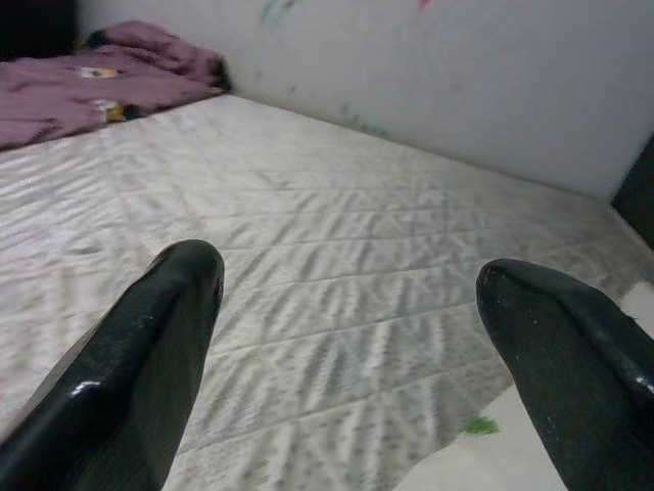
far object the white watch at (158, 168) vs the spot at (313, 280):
can't see any white watch
depth to the spot at (456, 296):
65.4 centimetres
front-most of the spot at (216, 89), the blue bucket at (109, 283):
not in view
purple blanket visible:
true
